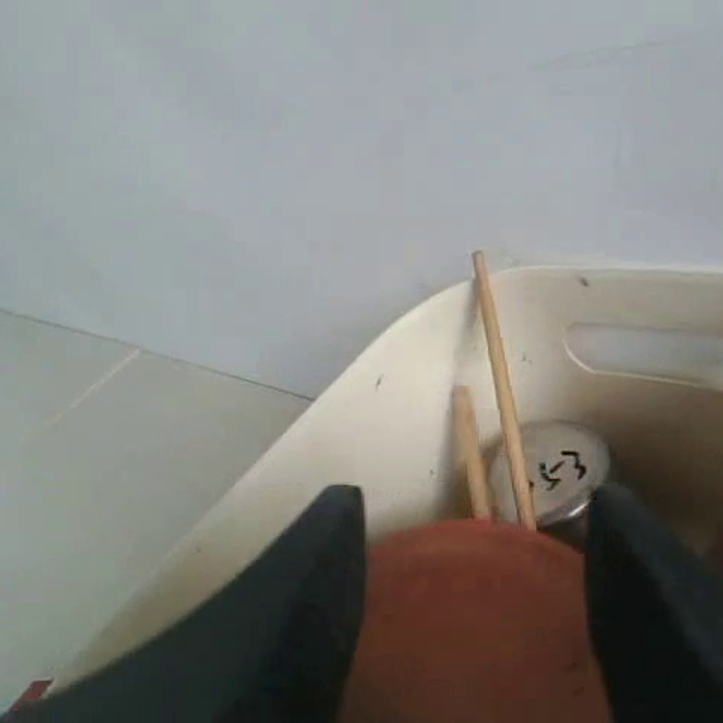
gripper axis vs the chopsticks at column 502, row 378: inside 1 inch? Return a boolean.
=> False
How far past the fingertips, in the pointing direction, is the chopsticks at column 502, row 378? Answer in a sentence.
=> Measured along the approach axis, the fingertips are short of the chopsticks at column 502, row 378 by 6.2 inches.
